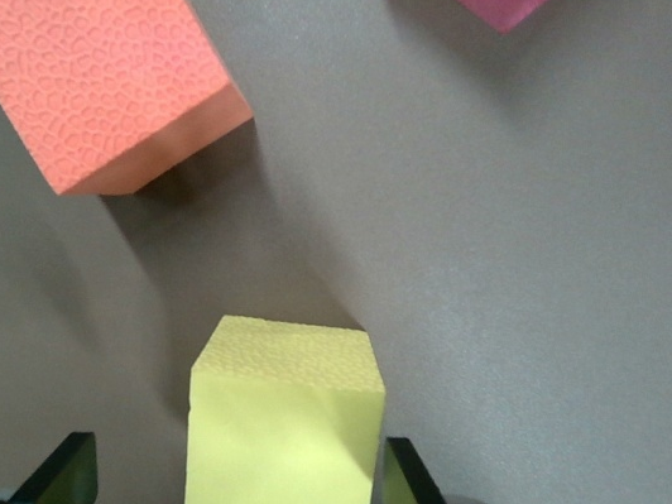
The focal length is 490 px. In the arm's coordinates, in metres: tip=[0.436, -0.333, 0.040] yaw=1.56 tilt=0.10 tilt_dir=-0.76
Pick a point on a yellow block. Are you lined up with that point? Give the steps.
Yellow block: at (287, 449)
Spot straight below the gripper: (241, 462)
Error right in the picture ~ 0.017 m
Error up in the picture ~ 0.012 m
Picture right, in the arm's axes = (cos(yaw), sin(yaw)) = (cos(1.56), sin(1.56)) = (0.011, 1.000)
Picture up, in the arm's axes = (-sin(yaw), cos(yaw)) = (-1.000, 0.011)
Move = error right * picture right + error up * picture up = 0.017 * (0.011, 1.000) + 0.012 * (-1.000, 0.011) = (-0.012, 0.017) m
Goal = tip + move = (0.436, -0.333) + (-0.012, 0.017) = (0.424, -0.316) m
Distance to move = sqrt((-0.012)**2 + 0.017**2) = 0.021 m
Lined up (within 0.02 m)? 0.021 >= 0.02, so no
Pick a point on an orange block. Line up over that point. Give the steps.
Orange block: at (97, 70)
Spot straight below the gripper: (241, 462)
Error right in the picture ~ -0.033 m
Error up in the picture ~ 0.123 m
Picture right, in the arm's axes = (cos(yaw), sin(yaw)) = (cos(1.56), sin(1.56)) = (0.011, 1.000)
Picture up, in the arm's axes = (-sin(yaw), cos(yaw)) = (-1.000, 0.011)
Move = error right * picture right + error up * picture up = -0.033 * (0.011, 1.000) + 0.123 * (-1.000, 0.011) = (-0.123, -0.032) m
Goal = tip + move = (0.436, -0.333) + (-0.123, -0.032) = (0.313, -0.365) m
Distance to move = sqrt((-0.123)**2 + (-0.032)**2) = 0.127 m
Already lined up (within 0.02 m)? 0.127 >= 0.02, so no
